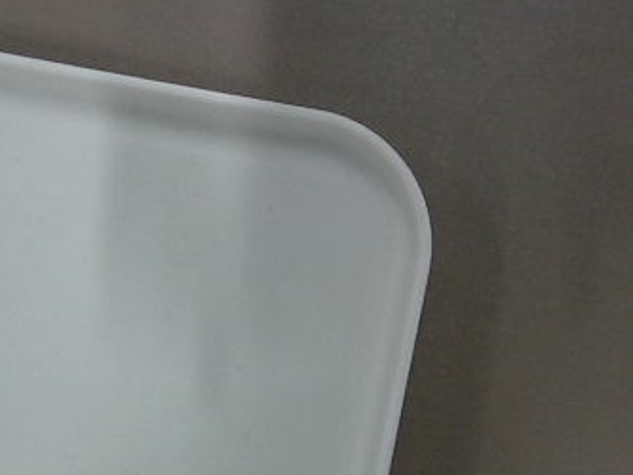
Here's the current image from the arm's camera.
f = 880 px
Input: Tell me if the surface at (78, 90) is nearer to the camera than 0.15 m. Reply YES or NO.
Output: NO
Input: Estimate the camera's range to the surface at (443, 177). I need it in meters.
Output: Estimated at 0.231 m.
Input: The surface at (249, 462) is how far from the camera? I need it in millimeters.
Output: The surface at (249, 462) sits about 235 mm away.
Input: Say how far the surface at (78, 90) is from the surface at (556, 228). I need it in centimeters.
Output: The distance is about 13.4 cm.
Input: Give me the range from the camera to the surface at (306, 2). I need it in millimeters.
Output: Depth: 237 mm.
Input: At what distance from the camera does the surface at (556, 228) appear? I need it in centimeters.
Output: It's 22.7 cm away.
